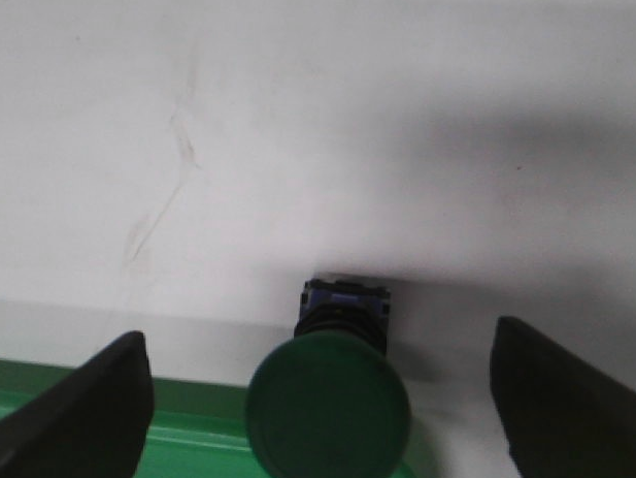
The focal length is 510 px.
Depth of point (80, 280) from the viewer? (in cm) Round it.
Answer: In camera coordinates, point (80, 280) has a depth of 21 cm.
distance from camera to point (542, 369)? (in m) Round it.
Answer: Point (542, 369) sits 0.09 m from the camera.
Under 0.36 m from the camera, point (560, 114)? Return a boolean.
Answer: true
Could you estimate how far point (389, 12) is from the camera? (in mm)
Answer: Along the camera's viewing axis, point (389, 12) is 188 mm out.
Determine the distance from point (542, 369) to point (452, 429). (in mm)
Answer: Going straight from point (542, 369) to point (452, 429) covers 116 mm.
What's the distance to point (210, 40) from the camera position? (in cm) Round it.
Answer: The estimated depth of point (210, 40) from the camera is 20 cm.
